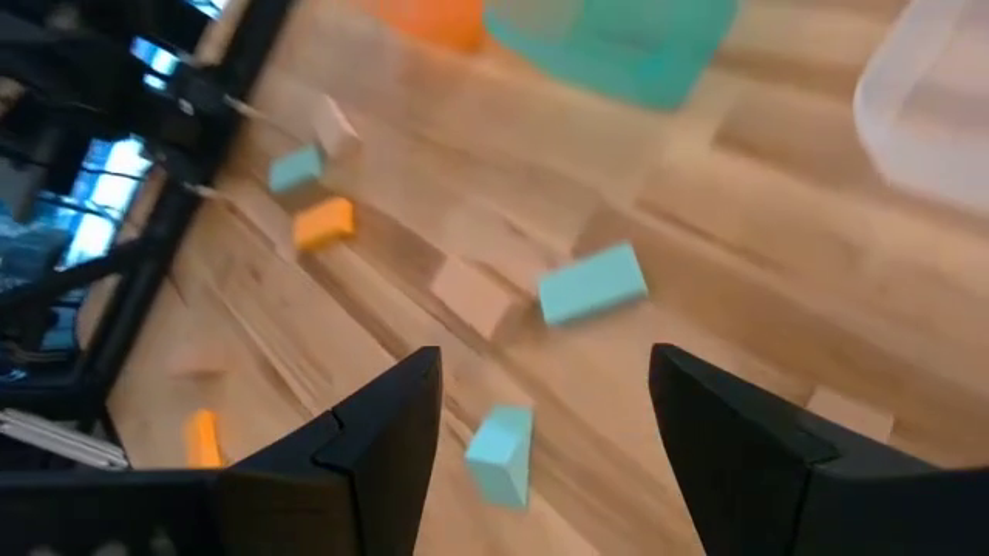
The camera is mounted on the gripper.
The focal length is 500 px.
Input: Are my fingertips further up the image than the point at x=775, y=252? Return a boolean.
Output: false
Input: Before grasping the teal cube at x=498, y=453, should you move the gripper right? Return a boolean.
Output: false
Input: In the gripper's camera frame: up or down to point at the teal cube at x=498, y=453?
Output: down
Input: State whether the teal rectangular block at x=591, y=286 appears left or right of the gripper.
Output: right
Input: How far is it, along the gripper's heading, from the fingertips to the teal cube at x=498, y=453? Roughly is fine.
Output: about 0.14 m
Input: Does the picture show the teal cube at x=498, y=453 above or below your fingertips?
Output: below
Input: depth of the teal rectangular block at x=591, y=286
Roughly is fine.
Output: about 0.29 m
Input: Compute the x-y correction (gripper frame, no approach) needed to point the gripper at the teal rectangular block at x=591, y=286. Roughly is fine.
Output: right: 0.04 m / down: 0.05 m
